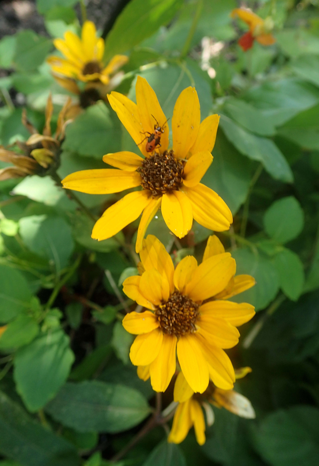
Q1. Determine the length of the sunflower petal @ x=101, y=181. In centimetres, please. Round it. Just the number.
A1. 3

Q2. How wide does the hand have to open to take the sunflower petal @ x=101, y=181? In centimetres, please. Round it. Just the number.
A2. 1

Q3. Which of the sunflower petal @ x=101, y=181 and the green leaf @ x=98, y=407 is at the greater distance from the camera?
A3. green leaf

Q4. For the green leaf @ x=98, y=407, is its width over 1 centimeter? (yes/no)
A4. yes

